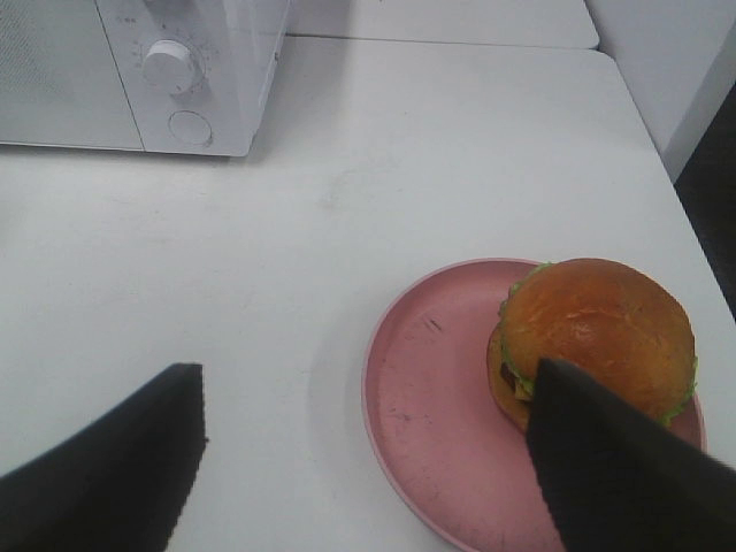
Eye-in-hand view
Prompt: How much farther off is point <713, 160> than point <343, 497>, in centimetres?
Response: 24.7

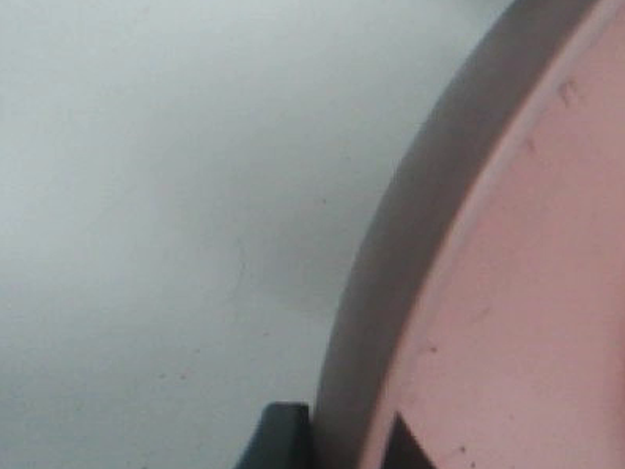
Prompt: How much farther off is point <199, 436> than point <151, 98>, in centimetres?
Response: 4.0

